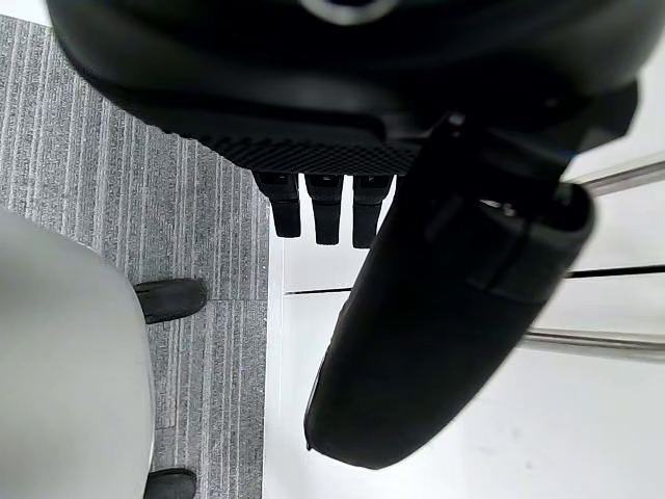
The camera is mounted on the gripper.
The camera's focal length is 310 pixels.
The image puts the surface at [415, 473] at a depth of 24 cm.
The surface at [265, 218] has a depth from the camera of 62 cm.
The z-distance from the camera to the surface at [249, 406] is 58 cm.
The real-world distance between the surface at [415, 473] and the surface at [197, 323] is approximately 45 cm.
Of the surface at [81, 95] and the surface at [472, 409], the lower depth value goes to the surface at [472, 409].
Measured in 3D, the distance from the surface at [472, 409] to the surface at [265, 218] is 52 cm.
